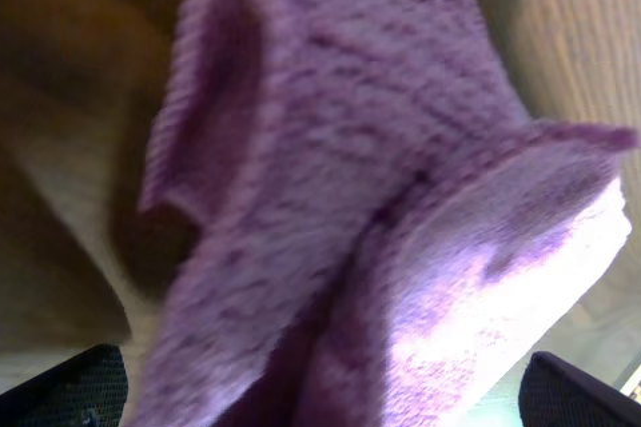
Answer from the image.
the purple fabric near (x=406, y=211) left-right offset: right by 1.3 centimetres
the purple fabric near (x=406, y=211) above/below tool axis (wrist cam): up by 4.6 centimetres
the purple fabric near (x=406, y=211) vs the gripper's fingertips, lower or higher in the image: higher
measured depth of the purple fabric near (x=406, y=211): 6.1 centimetres
